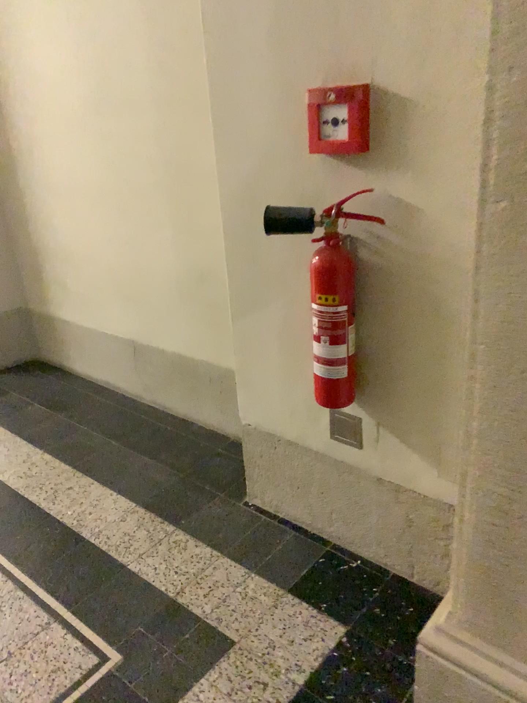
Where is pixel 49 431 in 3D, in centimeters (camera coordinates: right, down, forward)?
(-91, 37, 249)

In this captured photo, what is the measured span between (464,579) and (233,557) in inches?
32.5

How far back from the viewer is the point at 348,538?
1.72m

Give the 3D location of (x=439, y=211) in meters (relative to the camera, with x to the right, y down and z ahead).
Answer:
(0.36, -0.27, 1.19)

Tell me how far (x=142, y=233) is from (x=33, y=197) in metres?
0.80

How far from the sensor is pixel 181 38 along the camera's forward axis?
1808 millimetres

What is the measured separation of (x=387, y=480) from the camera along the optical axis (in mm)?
1543

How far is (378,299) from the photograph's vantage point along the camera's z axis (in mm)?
1359

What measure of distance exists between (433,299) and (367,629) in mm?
837

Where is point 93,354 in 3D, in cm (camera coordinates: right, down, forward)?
(-82, 5, 285)

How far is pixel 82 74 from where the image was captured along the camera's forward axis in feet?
7.14

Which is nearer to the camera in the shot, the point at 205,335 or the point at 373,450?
the point at 373,450

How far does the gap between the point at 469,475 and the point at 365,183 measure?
66 cm

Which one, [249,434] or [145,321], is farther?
[145,321]

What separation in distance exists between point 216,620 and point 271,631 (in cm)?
15

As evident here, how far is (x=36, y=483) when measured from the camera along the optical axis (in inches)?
84.5

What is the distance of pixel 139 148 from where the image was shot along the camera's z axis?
2.11m

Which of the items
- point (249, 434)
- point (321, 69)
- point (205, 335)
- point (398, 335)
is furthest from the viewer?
point (205, 335)

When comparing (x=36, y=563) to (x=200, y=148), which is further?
(x=200, y=148)

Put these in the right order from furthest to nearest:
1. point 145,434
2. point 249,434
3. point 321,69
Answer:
point 145,434 → point 249,434 → point 321,69

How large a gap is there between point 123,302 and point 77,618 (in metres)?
1.34

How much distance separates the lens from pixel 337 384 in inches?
57.4

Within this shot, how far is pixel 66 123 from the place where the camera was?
2354 millimetres
